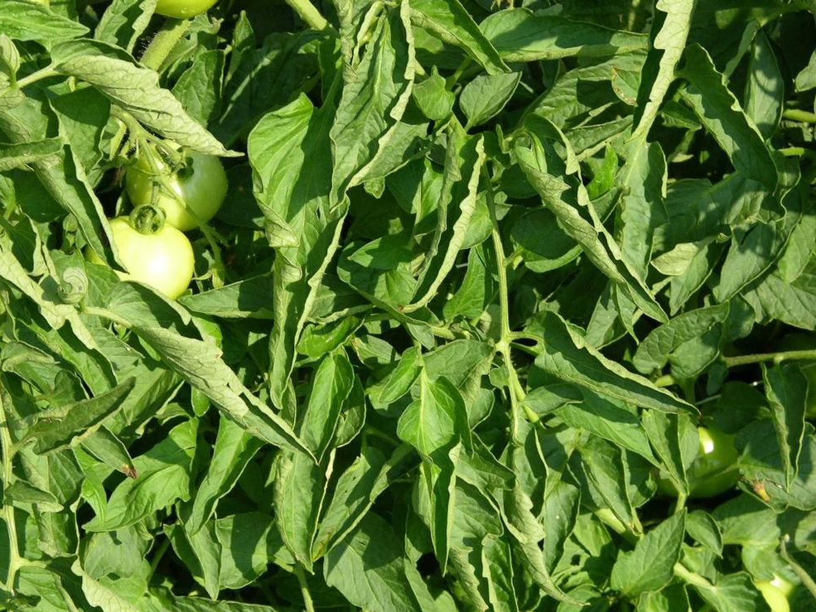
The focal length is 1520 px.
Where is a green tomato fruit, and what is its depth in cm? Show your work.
Location: (180, 188)
Edge pixels: (125, 179), (225, 194)
Size in the image = sqrt((225 - 125)**2 + (194 - 179)**2) = 101 px
Physical size ~ 5.5 cm
Depth = focal length * physical size / size in the image = 1520 * 5.5 / 101 = 82.8 cm
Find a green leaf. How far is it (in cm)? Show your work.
Location: (599, 370)
Edge pixels: (543, 339), (683, 412)
Size in the image = sqrt((683 - 543)**2 + (412 - 339)**2) = 158 px
Physical size ~ 8.3 cm
Depth = focal length * physical size / size in the image = 1520 * 8.3 / 158 = 79.8 cm
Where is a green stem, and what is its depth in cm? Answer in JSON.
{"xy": [7, 460], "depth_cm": 72.1}
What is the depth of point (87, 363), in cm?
74.4
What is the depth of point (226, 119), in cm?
84.4
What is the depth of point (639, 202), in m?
0.791
